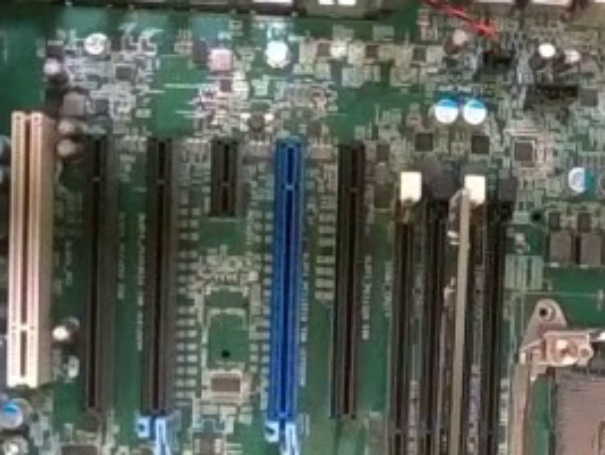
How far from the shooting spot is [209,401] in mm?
295

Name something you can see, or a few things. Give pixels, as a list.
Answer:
- ram (447, 401)

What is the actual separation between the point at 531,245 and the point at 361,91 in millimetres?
76

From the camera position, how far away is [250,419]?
29.5 centimetres

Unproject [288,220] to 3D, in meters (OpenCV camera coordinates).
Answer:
(-0.004, -0.002, 0.290)

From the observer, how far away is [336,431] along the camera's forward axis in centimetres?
29.4

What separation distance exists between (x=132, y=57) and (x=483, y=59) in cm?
11.4

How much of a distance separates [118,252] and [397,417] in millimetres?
106

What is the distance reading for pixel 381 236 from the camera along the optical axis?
0.30 m

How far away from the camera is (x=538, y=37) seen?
0.983 ft

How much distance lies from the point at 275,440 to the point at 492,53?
139mm

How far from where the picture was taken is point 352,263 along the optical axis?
0.944 feet

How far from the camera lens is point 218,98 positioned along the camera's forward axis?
0.30 metres

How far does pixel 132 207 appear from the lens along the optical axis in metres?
0.30

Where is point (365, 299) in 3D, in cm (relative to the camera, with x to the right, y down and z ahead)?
(2.1, 2.4, 29.6)
